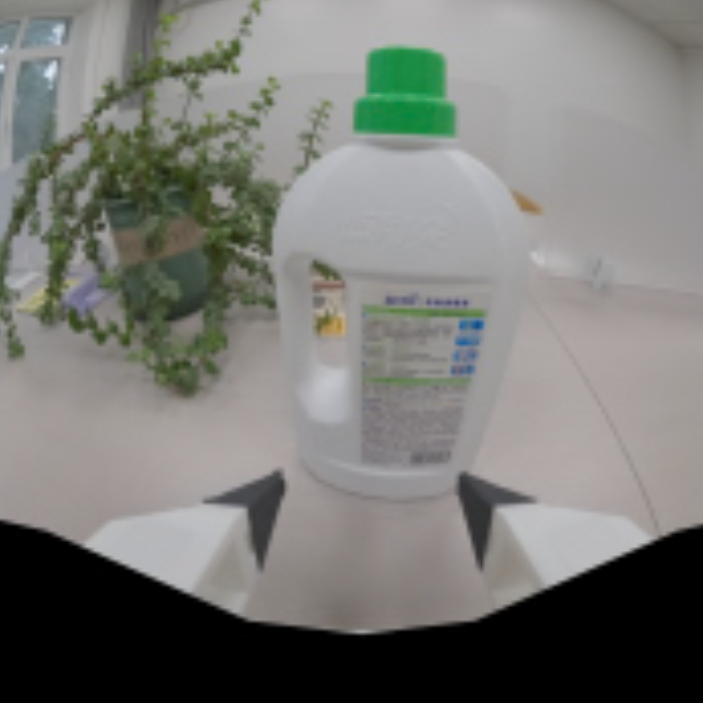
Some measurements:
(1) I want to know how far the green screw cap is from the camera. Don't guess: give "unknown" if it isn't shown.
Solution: 11 centimetres
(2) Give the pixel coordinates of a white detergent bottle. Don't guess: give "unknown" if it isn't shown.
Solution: (396, 294)
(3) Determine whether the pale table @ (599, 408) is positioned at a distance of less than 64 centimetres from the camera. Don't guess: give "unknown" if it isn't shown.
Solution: yes
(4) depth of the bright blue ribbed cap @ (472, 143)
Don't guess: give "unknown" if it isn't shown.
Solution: unknown
